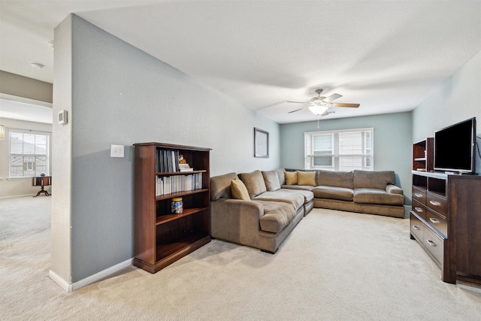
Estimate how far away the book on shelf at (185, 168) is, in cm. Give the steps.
Edges: (178, 168), (193, 167)
Real span: about 19.5 cm
Span in the image = sqrt((193 - 178)^2 + (168 - 167)^2) = 15 px
Focal length: about 200 px
Depth = focal length * real span / span in the image = 200 * 19.5 / 15 = 260.0 cm
